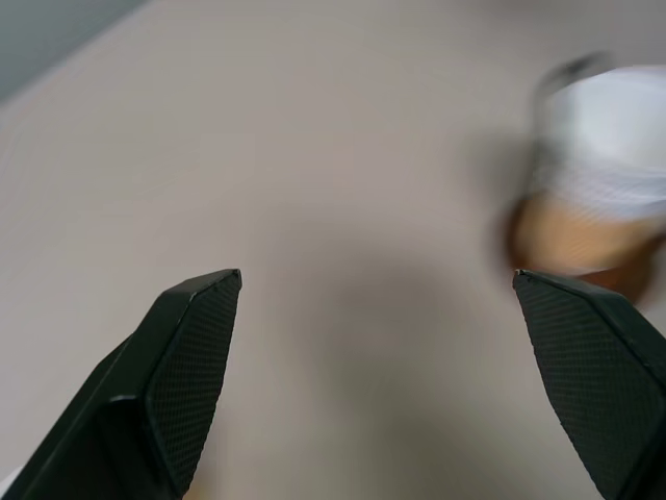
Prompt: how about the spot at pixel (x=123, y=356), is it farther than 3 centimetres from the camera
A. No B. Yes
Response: B

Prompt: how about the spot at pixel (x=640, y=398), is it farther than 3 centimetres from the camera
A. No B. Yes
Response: B

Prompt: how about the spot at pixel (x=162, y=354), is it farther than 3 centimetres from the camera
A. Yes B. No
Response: A

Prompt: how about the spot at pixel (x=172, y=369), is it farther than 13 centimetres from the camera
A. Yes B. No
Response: B

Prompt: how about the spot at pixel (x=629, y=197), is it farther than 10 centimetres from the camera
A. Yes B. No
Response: A

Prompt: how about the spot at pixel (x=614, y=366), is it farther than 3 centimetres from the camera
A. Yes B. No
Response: A

